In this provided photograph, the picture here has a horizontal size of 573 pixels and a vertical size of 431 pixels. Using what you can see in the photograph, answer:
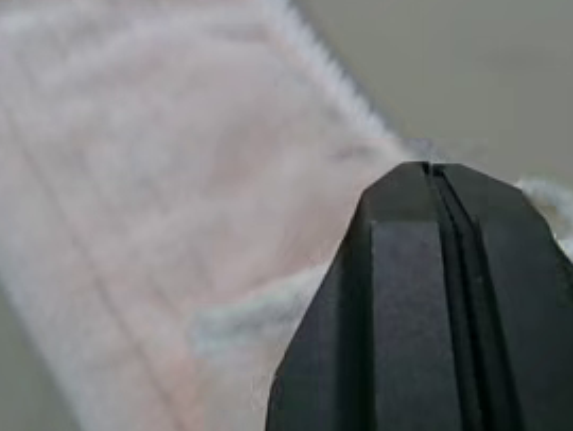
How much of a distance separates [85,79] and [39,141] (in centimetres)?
2.5

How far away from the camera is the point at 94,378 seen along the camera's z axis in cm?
19.4

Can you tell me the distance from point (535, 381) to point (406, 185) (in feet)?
0.10

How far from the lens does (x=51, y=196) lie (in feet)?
0.72

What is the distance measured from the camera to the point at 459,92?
0.26 m

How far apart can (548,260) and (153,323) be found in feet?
0.46

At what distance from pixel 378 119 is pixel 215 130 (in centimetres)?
4.8

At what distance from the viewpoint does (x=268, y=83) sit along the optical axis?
245 millimetres

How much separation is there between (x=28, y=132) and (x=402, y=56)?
0.385 ft

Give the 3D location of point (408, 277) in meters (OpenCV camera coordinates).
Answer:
(0.010, 0.005, 0.071)

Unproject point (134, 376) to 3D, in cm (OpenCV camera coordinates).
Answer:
(-3.3, 3.5, 19.3)

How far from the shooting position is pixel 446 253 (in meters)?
0.07

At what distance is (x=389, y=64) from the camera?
26.5 cm

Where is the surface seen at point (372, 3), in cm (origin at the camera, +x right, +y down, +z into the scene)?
(3.0, -7.4, 28.4)

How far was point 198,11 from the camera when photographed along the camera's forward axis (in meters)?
0.26

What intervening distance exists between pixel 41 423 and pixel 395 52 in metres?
0.15

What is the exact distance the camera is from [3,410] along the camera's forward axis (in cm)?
19.5

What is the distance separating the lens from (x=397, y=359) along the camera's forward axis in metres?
0.07
